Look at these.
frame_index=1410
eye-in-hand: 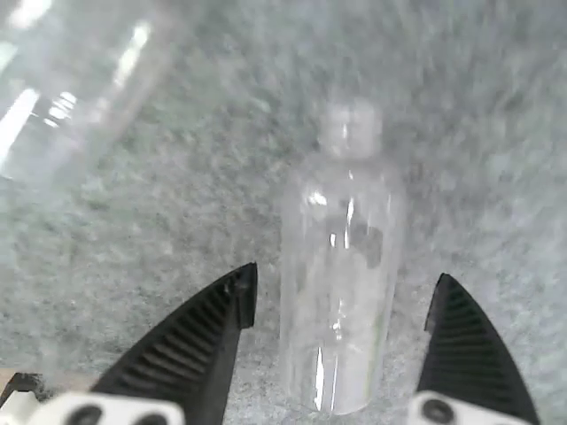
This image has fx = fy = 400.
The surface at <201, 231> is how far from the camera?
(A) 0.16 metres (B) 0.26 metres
(A)
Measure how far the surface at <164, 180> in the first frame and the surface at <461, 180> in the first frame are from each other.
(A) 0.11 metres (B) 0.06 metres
(A)
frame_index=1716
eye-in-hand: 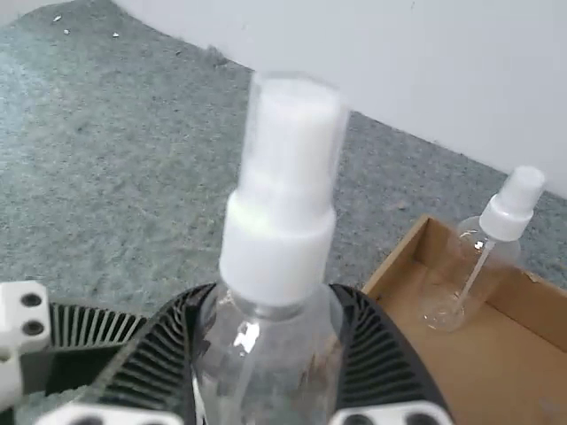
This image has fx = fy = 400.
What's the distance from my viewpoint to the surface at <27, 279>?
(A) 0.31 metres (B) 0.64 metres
(A)
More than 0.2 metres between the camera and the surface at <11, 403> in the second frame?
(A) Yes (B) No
(B)
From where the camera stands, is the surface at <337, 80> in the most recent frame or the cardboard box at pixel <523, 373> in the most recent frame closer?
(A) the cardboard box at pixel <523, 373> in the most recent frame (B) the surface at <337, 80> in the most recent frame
(A)
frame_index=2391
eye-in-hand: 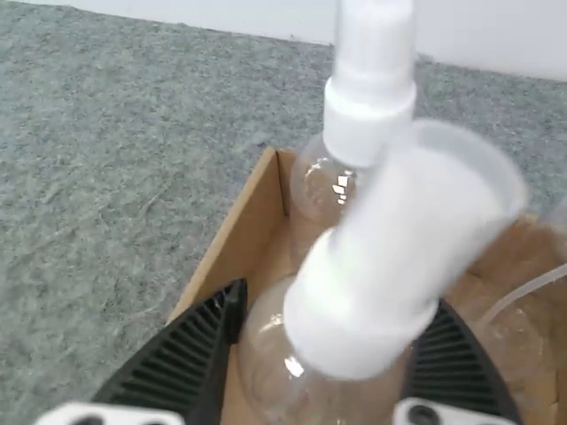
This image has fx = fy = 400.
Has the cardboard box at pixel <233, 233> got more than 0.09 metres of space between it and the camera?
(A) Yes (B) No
(A)
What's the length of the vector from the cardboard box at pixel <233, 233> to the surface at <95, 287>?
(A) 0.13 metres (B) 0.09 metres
(B)
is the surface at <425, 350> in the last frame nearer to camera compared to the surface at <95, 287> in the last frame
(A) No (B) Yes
(B)
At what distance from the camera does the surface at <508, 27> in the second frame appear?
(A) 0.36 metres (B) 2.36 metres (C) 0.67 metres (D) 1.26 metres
(A)
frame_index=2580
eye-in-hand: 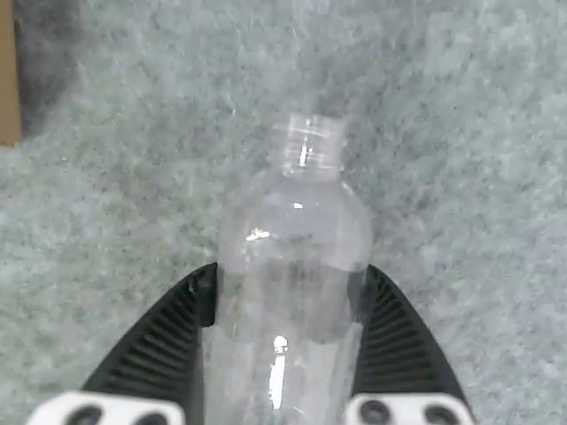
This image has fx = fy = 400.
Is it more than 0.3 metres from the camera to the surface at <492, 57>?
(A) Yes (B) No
(B)
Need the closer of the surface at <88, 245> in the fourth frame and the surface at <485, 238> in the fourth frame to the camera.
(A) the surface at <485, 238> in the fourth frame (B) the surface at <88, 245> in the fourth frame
(B)
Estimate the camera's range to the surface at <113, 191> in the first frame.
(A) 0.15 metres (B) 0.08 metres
(A)
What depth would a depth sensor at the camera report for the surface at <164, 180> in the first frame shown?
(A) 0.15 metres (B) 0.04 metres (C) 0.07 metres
(A)
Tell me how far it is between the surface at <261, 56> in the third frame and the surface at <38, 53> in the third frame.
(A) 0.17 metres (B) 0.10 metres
(A)
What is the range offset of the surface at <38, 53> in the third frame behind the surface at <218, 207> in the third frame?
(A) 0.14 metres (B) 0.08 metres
(B)
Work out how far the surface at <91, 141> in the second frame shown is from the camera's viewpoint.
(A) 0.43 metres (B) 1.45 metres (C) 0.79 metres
(A)
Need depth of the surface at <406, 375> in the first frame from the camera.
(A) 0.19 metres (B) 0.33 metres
(A)
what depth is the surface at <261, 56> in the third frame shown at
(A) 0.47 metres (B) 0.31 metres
(B)
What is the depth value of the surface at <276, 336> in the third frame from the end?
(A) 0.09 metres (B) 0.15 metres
(A)
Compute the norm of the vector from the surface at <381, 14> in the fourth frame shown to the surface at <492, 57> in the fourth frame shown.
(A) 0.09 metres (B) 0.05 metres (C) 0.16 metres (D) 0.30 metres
(B)
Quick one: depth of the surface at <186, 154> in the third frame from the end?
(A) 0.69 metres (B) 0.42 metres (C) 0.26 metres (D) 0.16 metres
(B)
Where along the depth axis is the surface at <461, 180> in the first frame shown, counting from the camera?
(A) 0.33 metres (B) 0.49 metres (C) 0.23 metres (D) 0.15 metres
(D)
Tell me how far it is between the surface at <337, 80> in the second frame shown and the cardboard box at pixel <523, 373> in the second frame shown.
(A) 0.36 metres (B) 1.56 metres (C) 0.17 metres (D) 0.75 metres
(A)
